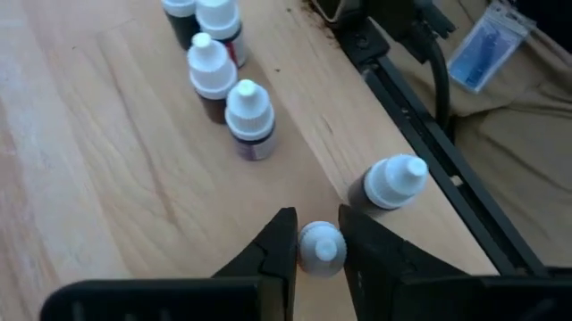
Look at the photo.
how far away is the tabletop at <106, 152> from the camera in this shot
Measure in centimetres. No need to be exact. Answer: 13 cm.
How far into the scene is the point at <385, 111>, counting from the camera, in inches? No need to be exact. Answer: 6 in.
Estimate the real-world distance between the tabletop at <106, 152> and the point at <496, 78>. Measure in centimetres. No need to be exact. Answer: 48 cm.
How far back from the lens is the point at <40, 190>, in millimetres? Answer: 124 mm.
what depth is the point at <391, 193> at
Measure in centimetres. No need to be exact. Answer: 10 cm.
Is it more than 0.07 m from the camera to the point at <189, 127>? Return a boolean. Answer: True
